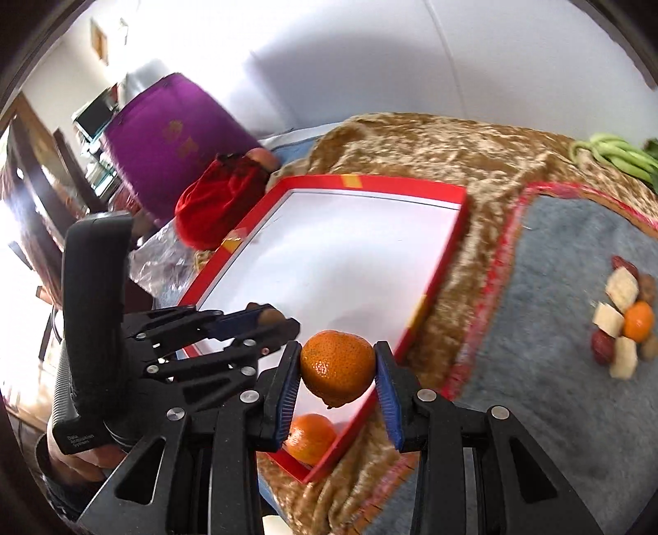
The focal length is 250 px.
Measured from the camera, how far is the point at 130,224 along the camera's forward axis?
6.4 cm

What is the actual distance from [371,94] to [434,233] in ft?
1.02

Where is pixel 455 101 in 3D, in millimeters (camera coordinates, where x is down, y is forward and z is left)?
(-266, 272, -176)

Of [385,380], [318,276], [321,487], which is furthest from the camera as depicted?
[318,276]

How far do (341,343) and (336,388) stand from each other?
20 millimetres

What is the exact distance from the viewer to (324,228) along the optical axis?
0.28 metres

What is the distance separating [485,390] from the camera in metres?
0.13

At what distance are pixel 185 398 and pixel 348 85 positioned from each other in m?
0.49

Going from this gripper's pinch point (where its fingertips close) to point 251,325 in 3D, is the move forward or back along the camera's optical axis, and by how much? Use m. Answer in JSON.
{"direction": "forward", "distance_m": 0.053}

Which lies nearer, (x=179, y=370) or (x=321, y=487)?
(x=179, y=370)

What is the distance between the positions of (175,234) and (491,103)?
0.58 metres

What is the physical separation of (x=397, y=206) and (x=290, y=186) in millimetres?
177

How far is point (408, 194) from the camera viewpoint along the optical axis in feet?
0.79

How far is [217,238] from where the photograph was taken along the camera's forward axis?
0.34 metres

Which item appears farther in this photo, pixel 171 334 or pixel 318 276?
pixel 318 276

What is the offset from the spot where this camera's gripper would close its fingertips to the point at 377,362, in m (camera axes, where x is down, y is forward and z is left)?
(-0.001, -0.023, -0.017)

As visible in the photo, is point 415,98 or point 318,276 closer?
point 318,276

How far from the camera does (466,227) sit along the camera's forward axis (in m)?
0.20

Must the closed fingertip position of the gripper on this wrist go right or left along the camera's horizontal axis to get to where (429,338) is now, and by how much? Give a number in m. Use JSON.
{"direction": "right", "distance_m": 0.065}

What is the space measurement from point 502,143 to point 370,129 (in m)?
0.20

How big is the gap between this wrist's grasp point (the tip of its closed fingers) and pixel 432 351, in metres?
0.07

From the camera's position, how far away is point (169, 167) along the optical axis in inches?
14.34

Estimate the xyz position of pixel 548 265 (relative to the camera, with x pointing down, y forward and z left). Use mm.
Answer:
(-13, 144, -165)

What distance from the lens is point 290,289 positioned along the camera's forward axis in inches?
9.77

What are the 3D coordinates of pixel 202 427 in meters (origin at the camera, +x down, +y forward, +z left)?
(0.045, 0.061, 0.041)

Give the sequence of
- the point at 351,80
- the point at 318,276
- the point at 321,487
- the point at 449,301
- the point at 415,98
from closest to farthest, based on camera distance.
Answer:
the point at 321,487 → the point at 449,301 → the point at 318,276 → the point at 415,98 → the point at 351,80

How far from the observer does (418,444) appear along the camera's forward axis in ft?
0.20
